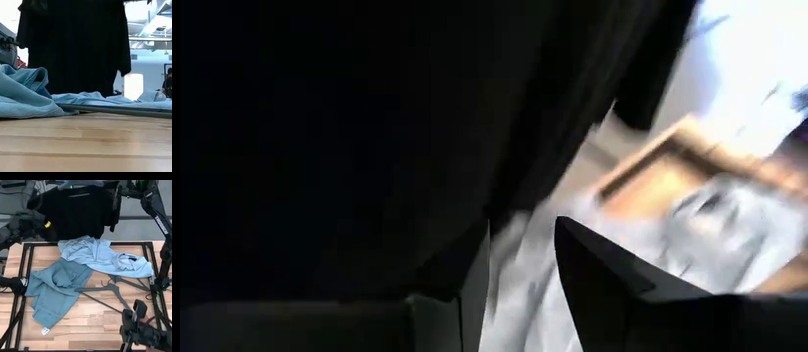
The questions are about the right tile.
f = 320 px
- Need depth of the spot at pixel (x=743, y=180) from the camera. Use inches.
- around 26.7 in
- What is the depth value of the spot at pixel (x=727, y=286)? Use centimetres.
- around 49.4 cm
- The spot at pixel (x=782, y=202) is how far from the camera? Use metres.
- around 0.617 m
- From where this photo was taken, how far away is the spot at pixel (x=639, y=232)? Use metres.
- around 0.554 m
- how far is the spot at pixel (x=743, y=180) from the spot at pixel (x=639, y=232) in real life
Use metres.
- around 0.321 m
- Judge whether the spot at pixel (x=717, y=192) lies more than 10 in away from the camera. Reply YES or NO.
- YES
